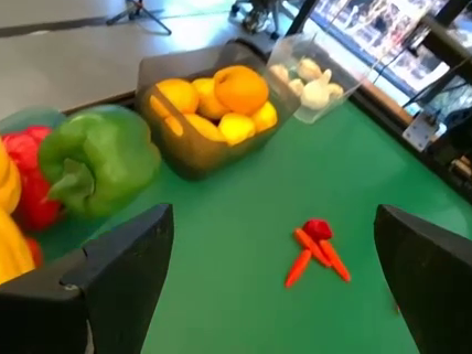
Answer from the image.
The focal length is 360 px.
1. In a top-bottom mirrored copy of this photo, which side shows the green pepper at (x=98, y=151), right or left?
1: left
2: right
1
2. Which way should the wrist camera pan, right or left, to bring the green pepper at (x=98, y=151) to the middle of the image?
1: right
2: left
2
